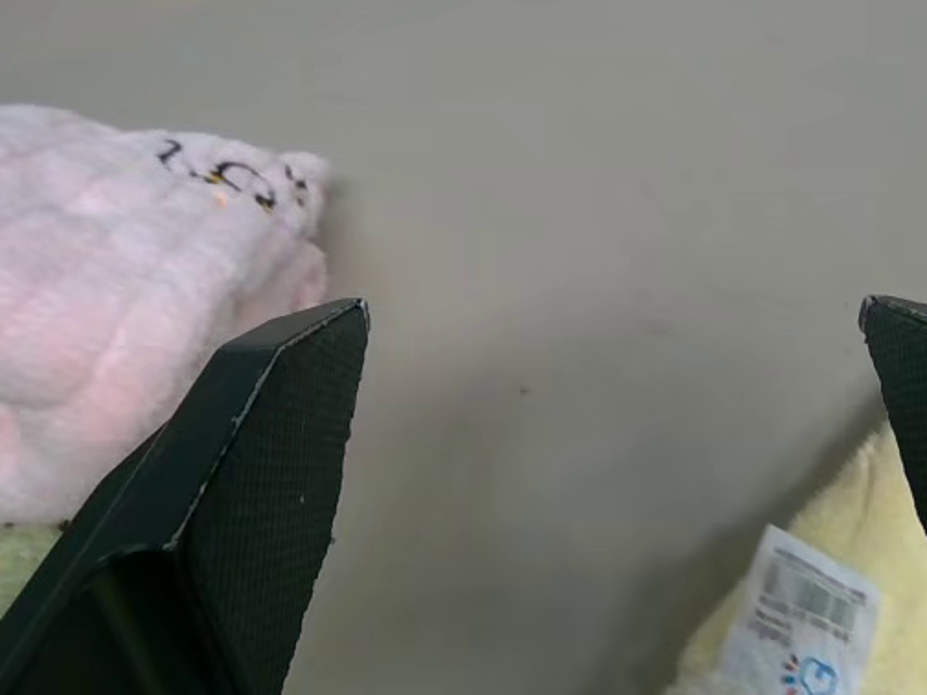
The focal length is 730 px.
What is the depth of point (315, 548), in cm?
8.3
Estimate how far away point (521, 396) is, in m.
0.202
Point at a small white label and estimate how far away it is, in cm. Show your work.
Location: (801, 635)
Opposite edges: (743, 603), (871, 644)
Apparent size = √((871 - 743)² + (644 - 603)²) = 134 px
Actual size ≈ 2.4 cm
Depth = focal length · actual size / apparent size = 730 · 2.4 / 134 = 13.1 cm
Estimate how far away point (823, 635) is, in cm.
13.4
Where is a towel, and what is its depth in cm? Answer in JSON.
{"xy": [122, 252], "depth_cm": 13.8}
